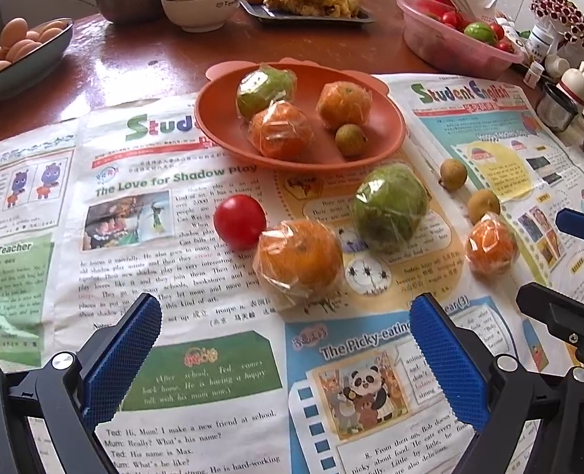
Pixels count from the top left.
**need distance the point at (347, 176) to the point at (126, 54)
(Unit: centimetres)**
32.1 centimetres

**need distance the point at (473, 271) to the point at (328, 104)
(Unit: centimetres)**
15.5 centimetres

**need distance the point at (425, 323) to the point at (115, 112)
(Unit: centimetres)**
27.2 centimetres

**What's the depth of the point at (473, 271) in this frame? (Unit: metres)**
0.179 metres

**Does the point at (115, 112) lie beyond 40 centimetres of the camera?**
No

